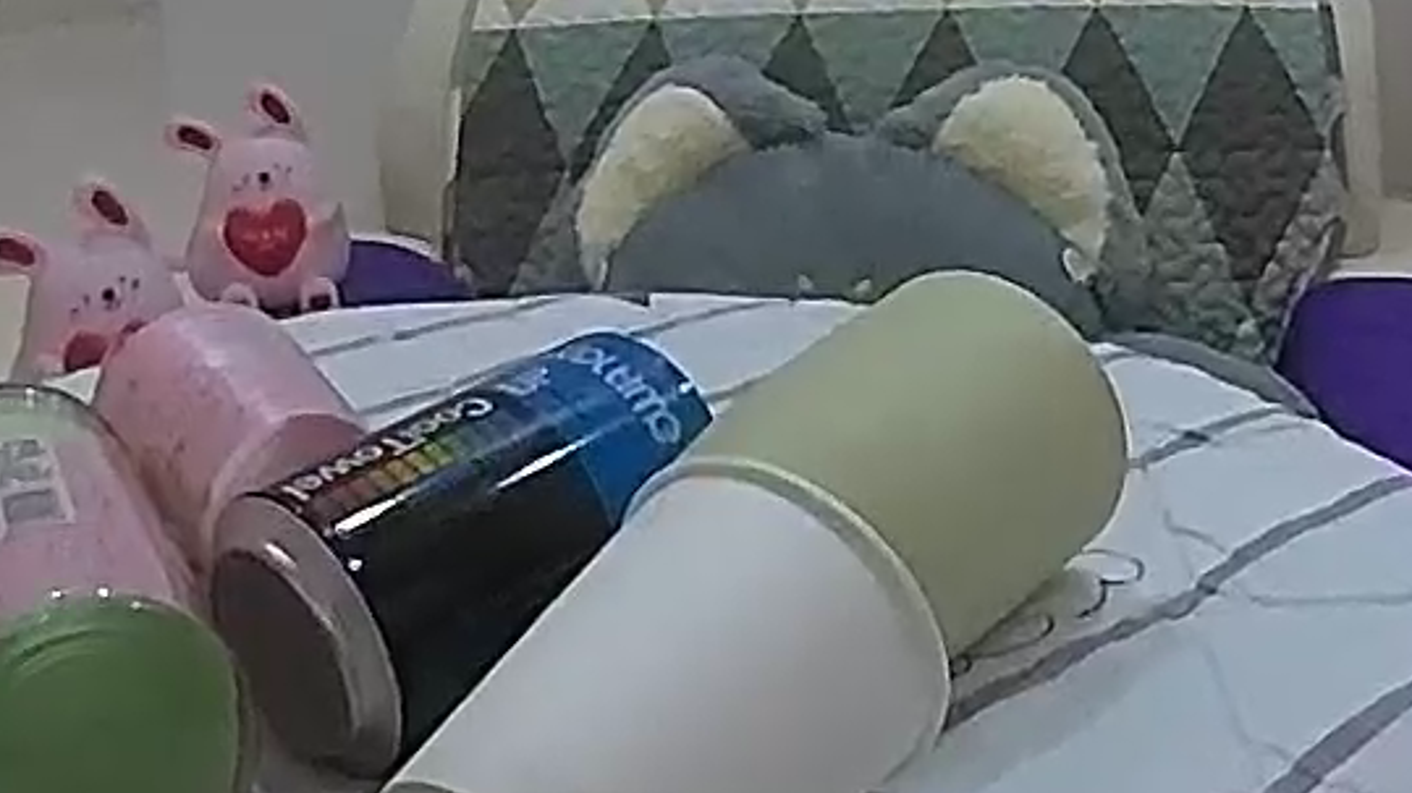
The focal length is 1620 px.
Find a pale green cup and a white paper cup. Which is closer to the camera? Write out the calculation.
Pale green cup: pixel (957, 451), depth: about 33.6 cm
White paper cup: pixel (679, 762), depth: about 24.7 cm
Depths: 24.7 < 33.6
Answer: white paper cup
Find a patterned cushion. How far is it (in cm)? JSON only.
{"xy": [907, 116], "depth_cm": 106.4}
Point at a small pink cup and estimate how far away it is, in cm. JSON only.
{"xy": [223, 391], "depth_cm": 37.8}
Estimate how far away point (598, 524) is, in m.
0.34
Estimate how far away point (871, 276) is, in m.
1.01
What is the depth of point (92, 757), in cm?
26.3
